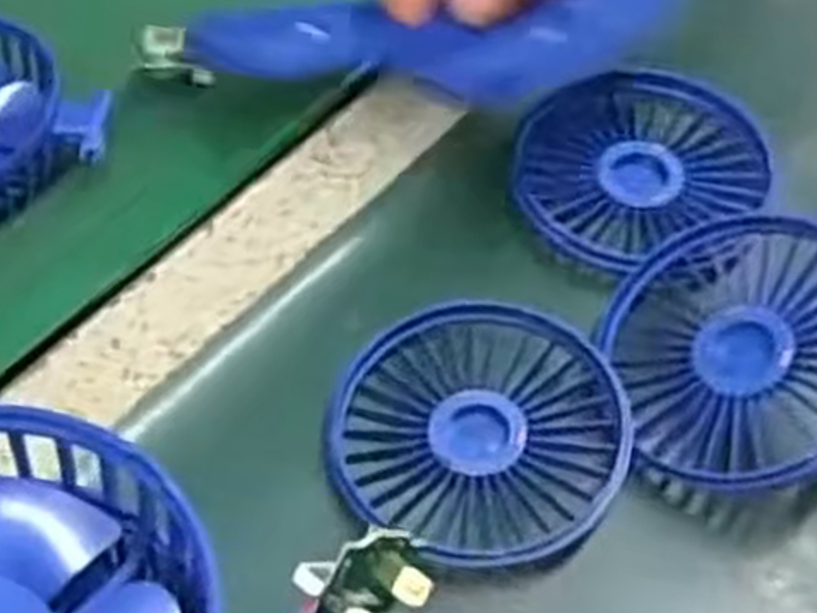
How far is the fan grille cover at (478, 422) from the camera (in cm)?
41.4
